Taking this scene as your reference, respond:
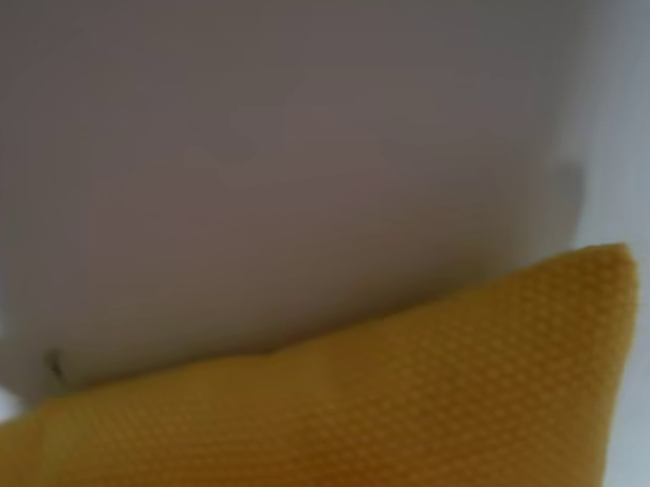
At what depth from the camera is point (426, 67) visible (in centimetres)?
5.4

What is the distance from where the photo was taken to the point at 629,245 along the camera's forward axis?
74 mm

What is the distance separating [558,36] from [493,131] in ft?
0.034

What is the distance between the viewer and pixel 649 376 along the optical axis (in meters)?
0.094

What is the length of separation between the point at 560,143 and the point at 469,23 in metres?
0.019

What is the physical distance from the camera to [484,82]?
0.056 metres

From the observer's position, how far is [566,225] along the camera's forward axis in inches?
2.77

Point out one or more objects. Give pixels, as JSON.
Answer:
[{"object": "bag", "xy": [374, 442]}]

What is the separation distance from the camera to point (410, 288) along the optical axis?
0.073 metres

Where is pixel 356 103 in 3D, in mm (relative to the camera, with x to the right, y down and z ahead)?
(3, -14, 55)

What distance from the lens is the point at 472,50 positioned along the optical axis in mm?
54

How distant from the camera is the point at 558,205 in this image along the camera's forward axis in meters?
0.068

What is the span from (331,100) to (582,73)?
25 millimetres

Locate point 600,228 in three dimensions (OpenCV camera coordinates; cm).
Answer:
(3.5, -0.2, 7.2)
